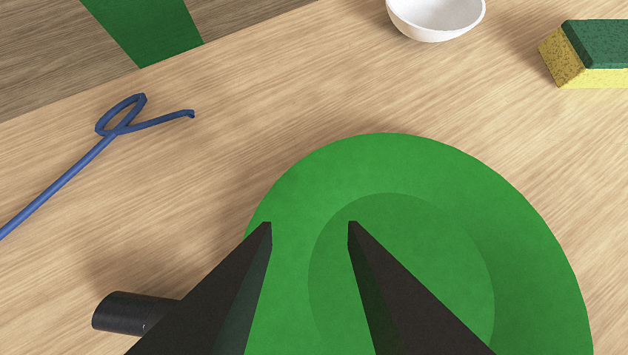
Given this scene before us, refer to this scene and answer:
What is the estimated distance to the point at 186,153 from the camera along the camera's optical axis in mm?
186

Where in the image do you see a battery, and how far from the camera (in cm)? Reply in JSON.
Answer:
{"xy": [130, 313], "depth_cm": 12.7}

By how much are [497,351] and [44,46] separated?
8.275ft

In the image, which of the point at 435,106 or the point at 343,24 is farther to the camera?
the point at 343,24

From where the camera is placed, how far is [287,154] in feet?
0.613

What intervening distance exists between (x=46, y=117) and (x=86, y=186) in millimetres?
85

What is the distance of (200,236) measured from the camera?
16.3 centimetres

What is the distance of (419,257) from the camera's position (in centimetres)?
15.6

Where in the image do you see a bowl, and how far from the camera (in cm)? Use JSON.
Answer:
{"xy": [435, 18], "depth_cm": 24.4}

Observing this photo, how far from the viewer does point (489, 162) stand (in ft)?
0.615

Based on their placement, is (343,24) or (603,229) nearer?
(603,229)

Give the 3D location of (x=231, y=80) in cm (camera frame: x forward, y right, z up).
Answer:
(21.4, -8.0, 9.3)

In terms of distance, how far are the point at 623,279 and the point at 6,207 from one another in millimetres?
455

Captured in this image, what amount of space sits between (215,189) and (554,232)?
262 mm

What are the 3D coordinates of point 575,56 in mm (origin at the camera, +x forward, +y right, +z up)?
(201, 237, 109)

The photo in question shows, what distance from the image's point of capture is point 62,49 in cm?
146.7

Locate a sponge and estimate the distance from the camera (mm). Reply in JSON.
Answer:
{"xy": [588, 53], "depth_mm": 192}

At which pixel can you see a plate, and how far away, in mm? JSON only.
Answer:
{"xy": [425, 231], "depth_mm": 162}

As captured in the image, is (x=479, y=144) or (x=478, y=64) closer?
(x=479, y=144)

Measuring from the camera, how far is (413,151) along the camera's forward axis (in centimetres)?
17.5

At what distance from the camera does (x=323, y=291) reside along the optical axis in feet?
0.484
